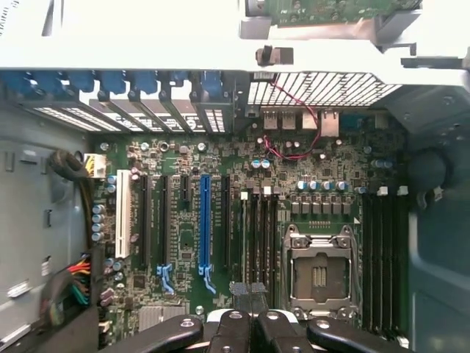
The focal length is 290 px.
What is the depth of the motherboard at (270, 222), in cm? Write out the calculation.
Real span ~ 30.8 cm
Edge pixels: (93, 231), (398, 216)
Span in the image = sqrt((398 - 93)**2 + (231 - 216)**2) = 305 px
Distance = focal length * real span / span in the image = 290 * 30.8 / 305 = 29.3 cm
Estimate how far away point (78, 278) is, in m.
0.26
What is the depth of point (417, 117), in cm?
22.5
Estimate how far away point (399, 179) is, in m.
0.30
